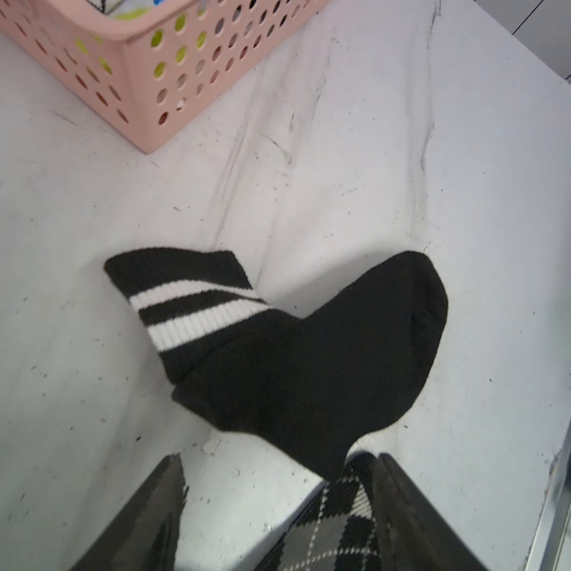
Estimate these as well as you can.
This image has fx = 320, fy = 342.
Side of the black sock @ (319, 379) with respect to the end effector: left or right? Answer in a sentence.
The lateral correction needed for the black sock @ (319, 379) is to the right.
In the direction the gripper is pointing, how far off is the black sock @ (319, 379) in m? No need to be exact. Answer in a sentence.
The fingertips would come level with the black sock @ (319, 379) after a forward move of 0.06 metres.
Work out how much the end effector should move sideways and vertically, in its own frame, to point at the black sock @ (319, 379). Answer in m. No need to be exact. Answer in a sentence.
The alignment correction needed for the black sock @ (319, 379) in the gripper's own frame is 0.03 metres right and 0.02 metres down.
